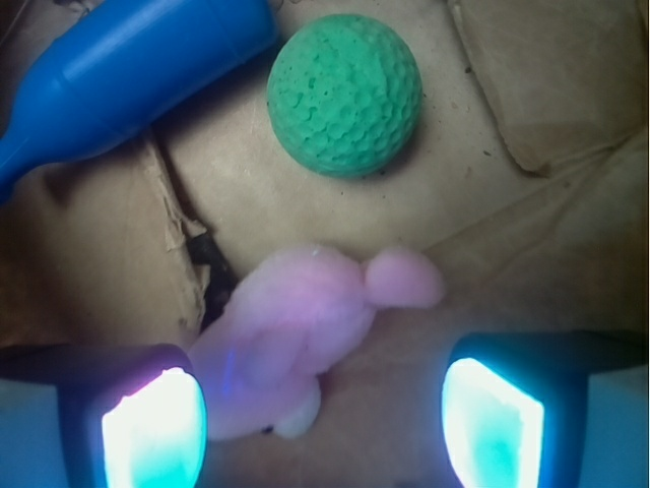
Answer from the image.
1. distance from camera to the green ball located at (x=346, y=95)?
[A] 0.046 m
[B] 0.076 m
[B] 0.076 m
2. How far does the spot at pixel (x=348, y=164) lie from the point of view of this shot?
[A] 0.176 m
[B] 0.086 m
[B] 0.086 m
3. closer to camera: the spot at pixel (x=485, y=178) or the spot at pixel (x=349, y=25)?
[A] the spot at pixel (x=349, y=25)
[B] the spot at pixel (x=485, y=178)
[A] the spot at pixel (x=349, y=25)
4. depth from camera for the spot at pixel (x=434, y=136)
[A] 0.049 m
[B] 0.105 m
[B] 0.105 m
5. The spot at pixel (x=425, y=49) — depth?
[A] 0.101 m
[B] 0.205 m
[A] 0.101 m
